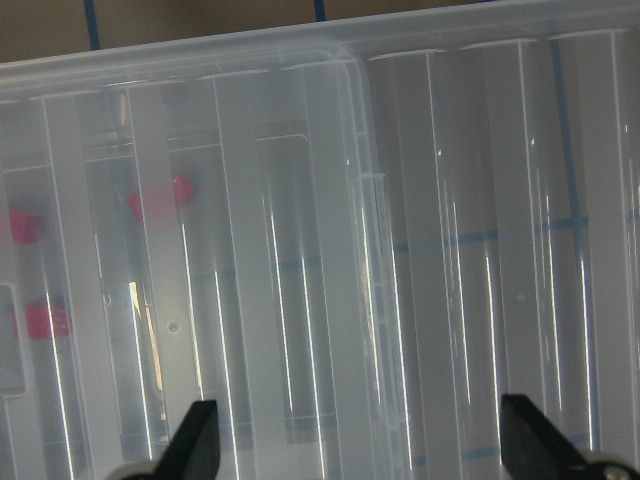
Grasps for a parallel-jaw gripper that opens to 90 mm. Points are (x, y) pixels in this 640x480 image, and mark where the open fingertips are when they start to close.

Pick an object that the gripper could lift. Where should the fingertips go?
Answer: [[297, 264], [353, 259]]

